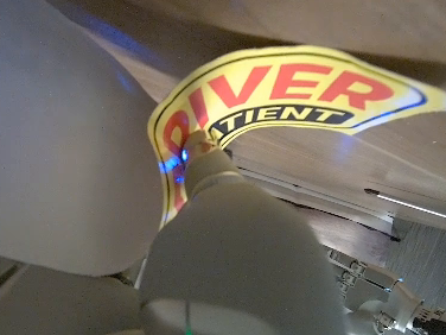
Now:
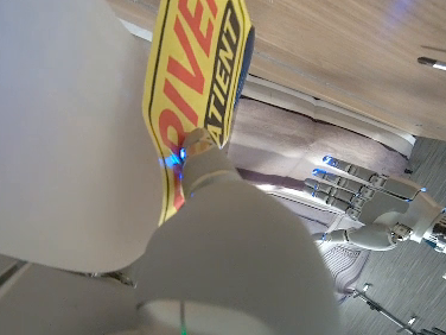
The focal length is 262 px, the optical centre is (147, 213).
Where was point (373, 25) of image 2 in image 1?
[323, 166]
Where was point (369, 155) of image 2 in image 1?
[352, 234]
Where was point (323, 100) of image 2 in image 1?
[302, 187]
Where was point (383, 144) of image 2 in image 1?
[363, 224]
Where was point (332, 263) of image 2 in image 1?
out of view
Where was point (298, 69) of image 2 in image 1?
[274, 171]
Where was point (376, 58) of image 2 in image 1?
[334, 178]
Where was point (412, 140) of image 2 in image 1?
[390, 220]
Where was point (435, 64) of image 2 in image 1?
[379, 195]
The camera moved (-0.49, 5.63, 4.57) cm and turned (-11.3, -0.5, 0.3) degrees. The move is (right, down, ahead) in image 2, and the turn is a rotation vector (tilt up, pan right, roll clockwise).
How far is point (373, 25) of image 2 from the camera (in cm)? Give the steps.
In image 1: (323, 166)
Lens distortion: small, but non-square pixels can throw off triangulation
Estimated depth ~ 26.8 cm
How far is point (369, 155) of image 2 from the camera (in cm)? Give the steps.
In image 1: (352, 234)
Lens distortion: small, but non-square pixels can throw off triangulation
Estimated depth ~ 81.8 cm
